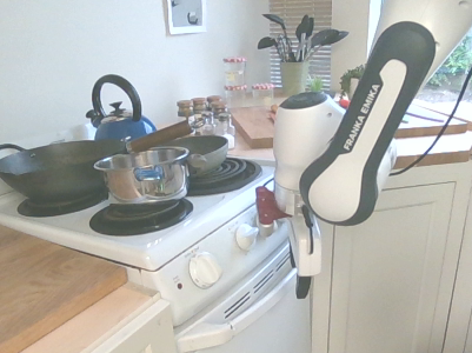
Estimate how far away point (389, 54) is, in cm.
49.1
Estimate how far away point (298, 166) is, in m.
0.676
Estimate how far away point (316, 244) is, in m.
0.691
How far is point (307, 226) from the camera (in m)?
0.679
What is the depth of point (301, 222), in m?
0.710
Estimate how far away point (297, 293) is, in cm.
81.0
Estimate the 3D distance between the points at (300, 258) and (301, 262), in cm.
0.9
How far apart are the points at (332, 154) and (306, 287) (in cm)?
31.2
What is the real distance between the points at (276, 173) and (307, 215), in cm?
8.2
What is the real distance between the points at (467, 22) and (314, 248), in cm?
35.2
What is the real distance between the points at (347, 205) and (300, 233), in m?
0.135
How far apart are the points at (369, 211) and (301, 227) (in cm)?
14.0
